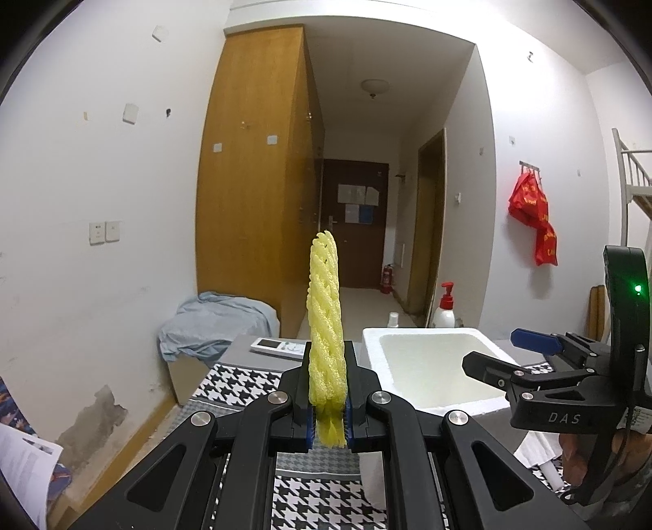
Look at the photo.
distance the box @ x=371, y=351 and the yellow ribbed foam sheet @ x=325, y=326
19.4 centimeters
Which of the yellow ribbed foam sheet @ x=325, y=326 and the remote @ x=279, y=347 is at the greater distance from the camera?
the remote
Estimate the distance from the camera to the box @ x=371, y=351.
26.9 centimeters
Is the spot at pixel x=249, y=368 nearer to the point the photo was taken from than the spot at pixel x=275, y=316? Answer yes or no.
yes
So how far is the spot at pixel x=415, y=174 from the remote @ x=279, y=347?
298.5 centimeters
